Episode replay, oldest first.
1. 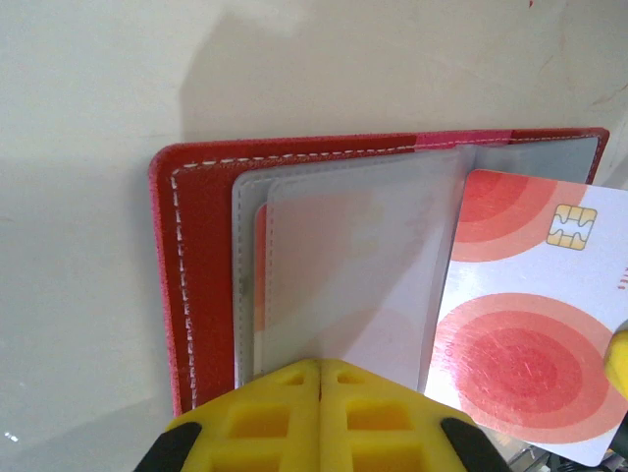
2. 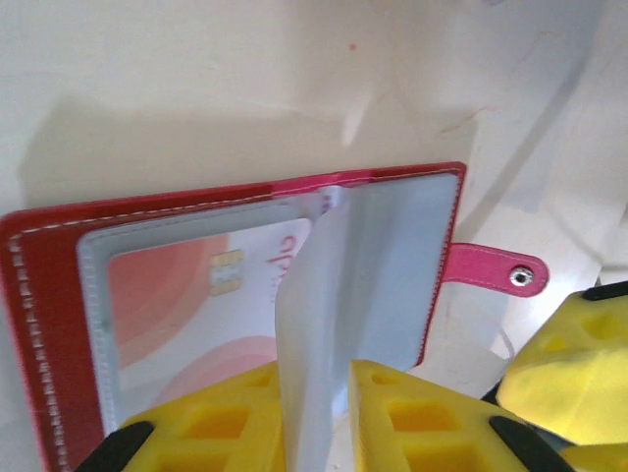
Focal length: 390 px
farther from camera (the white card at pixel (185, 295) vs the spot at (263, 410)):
white card at pixel (185, 295)
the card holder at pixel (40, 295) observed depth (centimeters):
7.1
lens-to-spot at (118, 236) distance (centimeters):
7.7
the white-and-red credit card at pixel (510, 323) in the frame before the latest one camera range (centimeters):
10.8
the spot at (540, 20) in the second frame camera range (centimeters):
17.4
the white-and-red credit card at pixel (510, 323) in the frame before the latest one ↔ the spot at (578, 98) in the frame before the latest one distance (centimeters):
8.4
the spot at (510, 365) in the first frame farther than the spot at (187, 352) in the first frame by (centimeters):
3.5
